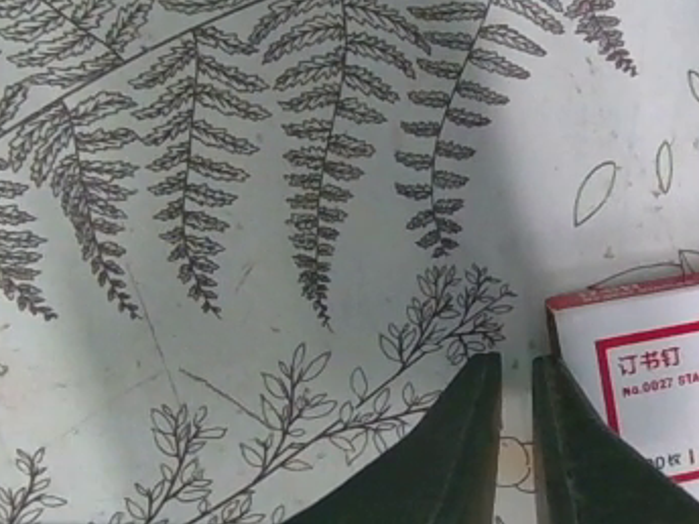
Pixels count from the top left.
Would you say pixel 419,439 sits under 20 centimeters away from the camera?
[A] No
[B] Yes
B

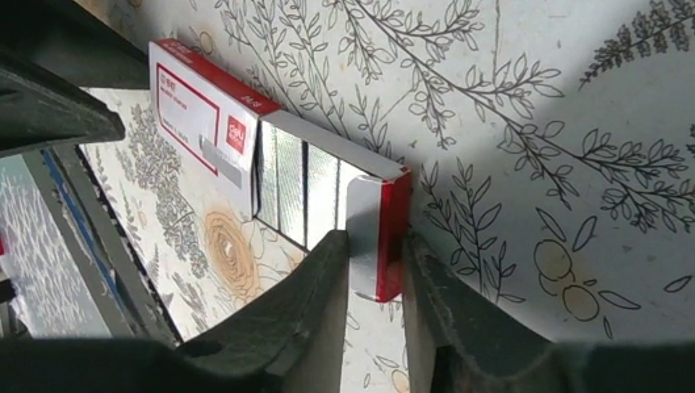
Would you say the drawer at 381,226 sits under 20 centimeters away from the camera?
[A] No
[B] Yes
B

